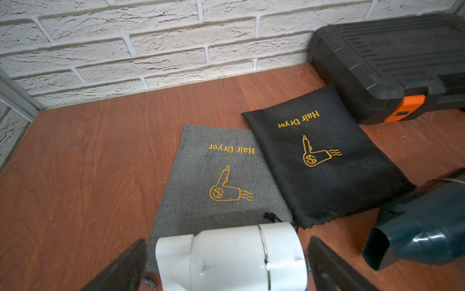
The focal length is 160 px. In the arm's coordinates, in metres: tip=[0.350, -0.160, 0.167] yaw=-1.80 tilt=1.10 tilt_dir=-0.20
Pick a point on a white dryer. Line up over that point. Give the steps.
White dryer: at (238, 257)
Spot straight below the gripper: (233, 257)
Offset right in the picture ≈ 0.005 m
Offset up in the picture ≈ 0.000 m
Picture right, in the arm's axes = (cos(yaw), sin(yaw)) = (cos(-1.80), sin(-1.80)) = (-0.227, -0.974)
Picture up, in the arm's axes = (-sin(yaw), cos(yaw)) = (0.974, -0.227)
Move = offset right · picture right + offset up · picture up = 0.005 · (-0.227, -0.974) + 0.000 · (0.974, -0.227) = (-0.001, -0.005) m
New position = tip + move = (0.350, -0.160) + (-0.001, -0.005) = (0.349, -0.165) m
Length of the move = √((-0.001)² + (-0.005)²) = 0.005 m
Lined up to begin with (within 0.02 m)? 0.005 < 0.02, so yes
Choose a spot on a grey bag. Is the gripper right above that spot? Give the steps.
Grey bag: at (214, 176)
Spot straight below the gripper: (233, 257)
Offset right in the picture ≈ -0.034 m
Offset up in the picture ≈ 0.119 m
Picture right, in the arm's axes = (cos(yaw), sin(yaw)) = (cos(-1.80), sin(-1.80)) = (-0.227, -0.974)
Picture up, in the arm's axes = (-sin(yaw), cos(yaw)) = (0.974, -0.227)
Move = offset right · picture right + offset up · picture up = -0.034 · (-0.227, -0.974) + 0.119 · (0.974, -0.227) = (0.124, 0.006) m
New position = tip + move = (0.350, -0.160) + (0.124, 0.006) = (0.474, -0.154) m
Length of the move = √(0.124² + 0.006²) = 0.124 m
Lined up (within 0.02 m)? 0.124 ≥ 0.02, so no
